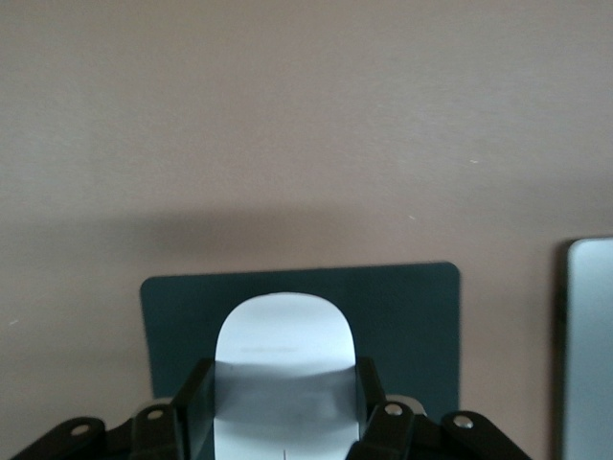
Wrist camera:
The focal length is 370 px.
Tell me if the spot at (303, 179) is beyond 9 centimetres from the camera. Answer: yes
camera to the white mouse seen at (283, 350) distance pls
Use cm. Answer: 16 centimetres
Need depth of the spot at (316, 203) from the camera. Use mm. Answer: 230 millimetres
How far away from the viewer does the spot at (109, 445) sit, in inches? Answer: 4 inches
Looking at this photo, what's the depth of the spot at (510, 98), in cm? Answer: 22 centimetres
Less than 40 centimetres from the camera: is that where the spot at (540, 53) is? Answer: yes
